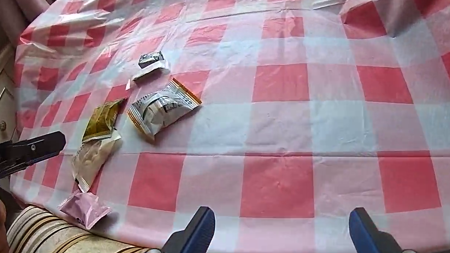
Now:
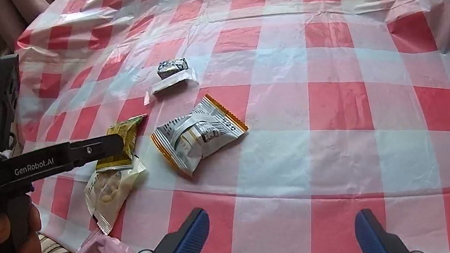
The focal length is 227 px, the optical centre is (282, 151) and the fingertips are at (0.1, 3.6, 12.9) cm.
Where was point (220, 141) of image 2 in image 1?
[178, 112]
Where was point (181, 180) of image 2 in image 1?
[146, 144]
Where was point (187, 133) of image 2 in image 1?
[152, 105]
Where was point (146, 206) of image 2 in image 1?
[118, 167]
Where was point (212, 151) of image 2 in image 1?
[172, 121]
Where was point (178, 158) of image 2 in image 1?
[145, 126]
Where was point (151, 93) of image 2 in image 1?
[132, 80]
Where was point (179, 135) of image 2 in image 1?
[146, 106]
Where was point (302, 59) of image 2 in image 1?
[255, 48]
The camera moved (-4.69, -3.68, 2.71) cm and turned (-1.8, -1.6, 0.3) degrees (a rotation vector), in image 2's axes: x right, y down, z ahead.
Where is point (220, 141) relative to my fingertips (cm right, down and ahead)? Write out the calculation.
In image 1: (178, 112)
Lens distortion: too large to triangulate
Depth by eye: about 18.0 cm
Right of the camera: about -5.1 cm
Down from the camera: about -0.8 cm
From the fingertips = (right, down, depth) - fingertips = (-5.1, -0.8, 18.0) - (0.1, 3.6, 12.9) = (-5.2, -4.4, 5.1) cm
Would closing now pinch that exact spot? no
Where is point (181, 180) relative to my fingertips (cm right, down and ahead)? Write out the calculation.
In image 1: (146, 144)
Lens distortion: too large to triangulate
Depth by eye: about 17.6 cm
Right of the camera: about -8.5 cm
Down from the camera: about 2.5 cm
From the fingertips = (right, down, depth) - fingertips = (-8.5, 2.5, 17.6) - (0.1, 3.6, 12.9) = (-8.6, -1.1, 4.7) cm
Would closing now pinch that exact spot? no
